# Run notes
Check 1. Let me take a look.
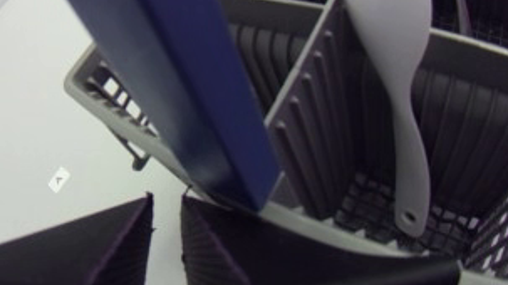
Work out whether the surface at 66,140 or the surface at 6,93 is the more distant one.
The surface at 6,93.

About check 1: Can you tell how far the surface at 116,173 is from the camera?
243 millimeters.

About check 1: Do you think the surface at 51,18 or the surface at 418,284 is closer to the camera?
The surface at 418,284.

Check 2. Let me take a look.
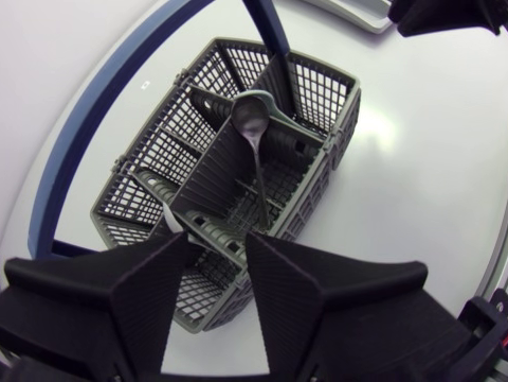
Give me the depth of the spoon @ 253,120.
174 millimeters.

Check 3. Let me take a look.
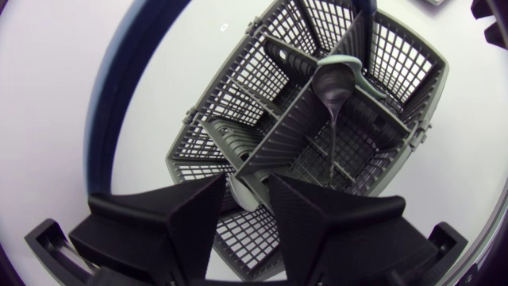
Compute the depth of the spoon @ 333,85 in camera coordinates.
98 millimeters.

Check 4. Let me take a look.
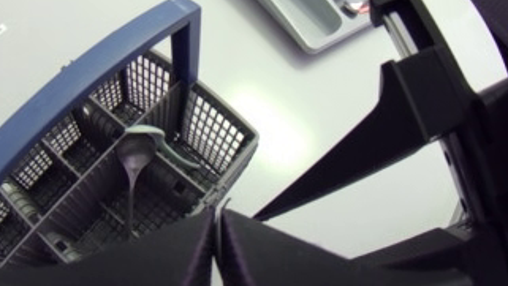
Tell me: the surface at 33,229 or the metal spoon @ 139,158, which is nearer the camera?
The surface at 33,229.

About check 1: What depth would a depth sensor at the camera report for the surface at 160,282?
197 millimeters.

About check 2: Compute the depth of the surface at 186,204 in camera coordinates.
185 millimeters.

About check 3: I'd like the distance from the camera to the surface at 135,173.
466 millimeters.

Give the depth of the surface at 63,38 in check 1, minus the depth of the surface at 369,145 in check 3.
189 millimeters.

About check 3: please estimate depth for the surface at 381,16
81 millimeters.

